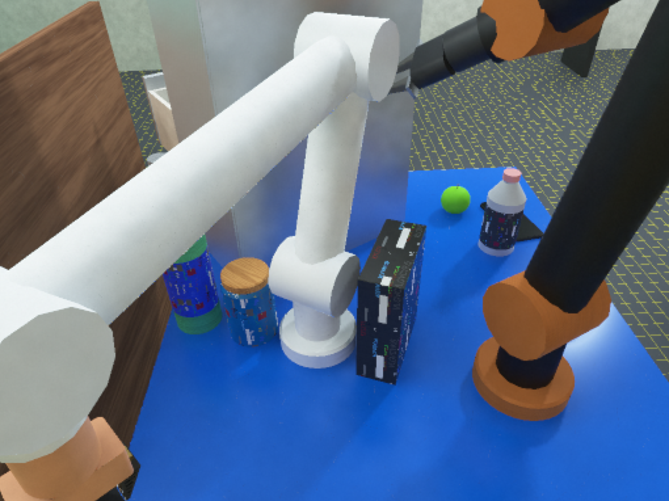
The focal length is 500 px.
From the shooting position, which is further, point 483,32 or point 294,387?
point 294,387

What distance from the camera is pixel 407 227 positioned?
0.717 m

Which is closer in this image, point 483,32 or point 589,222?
point 589,222

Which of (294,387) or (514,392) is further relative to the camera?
(294,387)

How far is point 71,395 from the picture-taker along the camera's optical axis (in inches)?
12.17

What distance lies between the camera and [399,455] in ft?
2.089

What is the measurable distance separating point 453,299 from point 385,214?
0.231m

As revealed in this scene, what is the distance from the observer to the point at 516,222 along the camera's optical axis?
921mm

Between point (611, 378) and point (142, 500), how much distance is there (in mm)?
663

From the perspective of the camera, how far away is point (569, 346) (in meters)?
0.779

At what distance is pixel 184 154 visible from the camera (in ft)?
1.335

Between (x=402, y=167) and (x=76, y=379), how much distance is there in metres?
0.753

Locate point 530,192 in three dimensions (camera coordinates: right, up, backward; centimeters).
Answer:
(45.2, 13.4, -115.3)

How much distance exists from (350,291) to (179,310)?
0.280 metres

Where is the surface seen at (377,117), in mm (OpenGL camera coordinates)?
(73, 229, -859)

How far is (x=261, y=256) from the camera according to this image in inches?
33.82

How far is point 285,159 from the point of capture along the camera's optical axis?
0.788 metres
